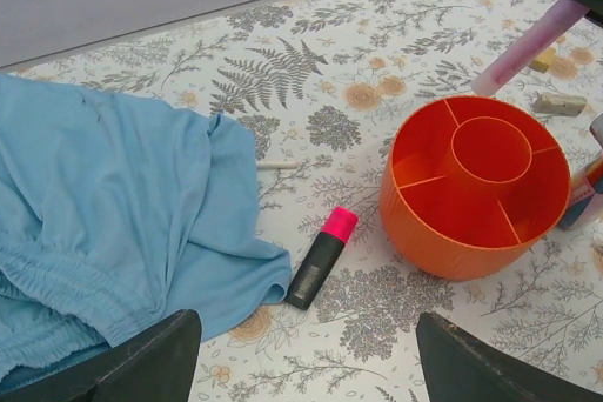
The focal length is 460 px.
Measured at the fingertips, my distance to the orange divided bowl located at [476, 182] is 25.0 centimeters.
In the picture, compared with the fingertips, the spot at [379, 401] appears lower.
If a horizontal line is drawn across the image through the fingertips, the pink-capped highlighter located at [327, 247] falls above it.
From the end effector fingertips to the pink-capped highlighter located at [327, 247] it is 27.6 centimeters.
